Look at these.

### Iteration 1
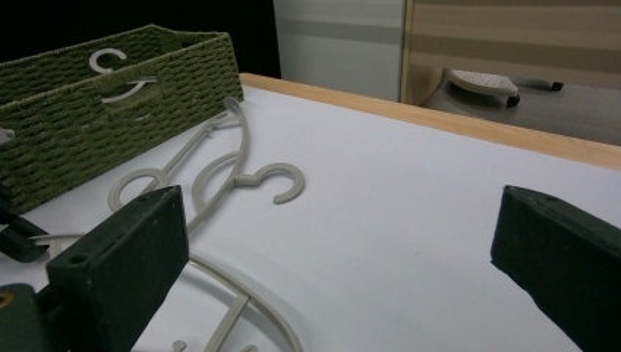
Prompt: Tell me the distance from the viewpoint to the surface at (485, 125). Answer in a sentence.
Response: By my estimate, the surface at (485, 125) is 18.5 inches from the camera.


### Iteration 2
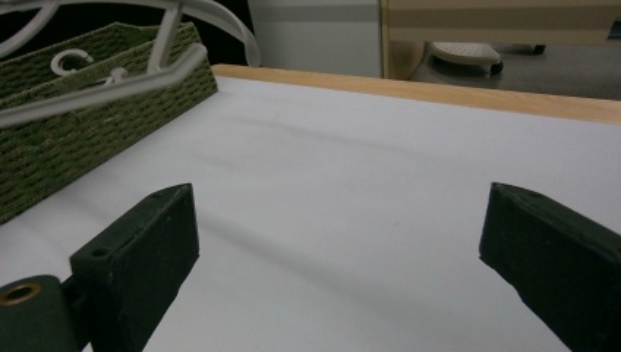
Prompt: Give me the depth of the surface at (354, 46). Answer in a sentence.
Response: By my estimate, the surface at (354, 46) is 60.1 inches from the camera.

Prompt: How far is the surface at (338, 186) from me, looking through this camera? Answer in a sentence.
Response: The surface at (338, 186) appears at a camera distance of 13.0 inches.

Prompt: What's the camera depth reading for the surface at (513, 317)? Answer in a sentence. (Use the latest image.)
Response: The surface at (513, 317) sits 8.0 inches from the camera.


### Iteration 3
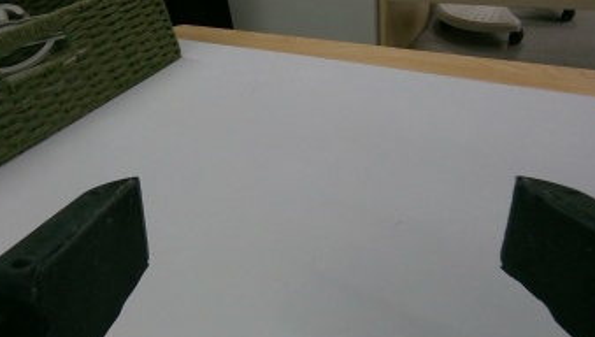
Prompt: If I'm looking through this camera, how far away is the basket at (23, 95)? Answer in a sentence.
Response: The estimated depth of the basket at (23, 95) from the camera is 16.1 inches.

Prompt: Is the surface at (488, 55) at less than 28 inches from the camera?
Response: no

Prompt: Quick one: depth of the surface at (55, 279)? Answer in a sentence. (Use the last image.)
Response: The estimated depth of the surface at (55, 279) from the camera is 2.3 inches.

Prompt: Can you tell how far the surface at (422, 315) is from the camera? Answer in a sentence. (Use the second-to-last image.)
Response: The surface at (422, 315) is at a depth of 8.5 inches.

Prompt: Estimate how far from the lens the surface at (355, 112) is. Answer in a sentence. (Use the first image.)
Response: The surface at (355, 112) lies at roughly 20.2 inches from the camera.

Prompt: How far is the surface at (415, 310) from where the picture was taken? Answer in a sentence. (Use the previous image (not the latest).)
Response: The camera is separated from the surface at (415, 310) by 8.6 inches.

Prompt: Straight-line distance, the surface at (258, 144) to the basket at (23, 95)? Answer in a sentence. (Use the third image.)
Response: The straight-line distance between the surface at (258, 144) and the basket at (23, 95) is 10.7 inches.

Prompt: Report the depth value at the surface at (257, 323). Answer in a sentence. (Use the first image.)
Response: The scene depth at the surface at (257, 323) is 9.7 inches.

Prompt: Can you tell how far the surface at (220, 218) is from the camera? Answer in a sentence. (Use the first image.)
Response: The image puts the surface at (220, 218) at a depth of 13.6 inches.

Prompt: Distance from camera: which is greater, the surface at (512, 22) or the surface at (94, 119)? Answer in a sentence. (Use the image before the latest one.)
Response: Measured from the camera, the farther of the surface at (512, 22) and the surface at (94, 119) is the surface at (512, 22).

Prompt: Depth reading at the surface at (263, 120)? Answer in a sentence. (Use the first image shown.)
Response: The camera is separated from the surface at (263, 120) by 20.5 inches.

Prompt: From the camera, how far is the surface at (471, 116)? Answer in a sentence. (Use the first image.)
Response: By my estimate, the surface at (471, 116) is 64.9 inches from the camera.

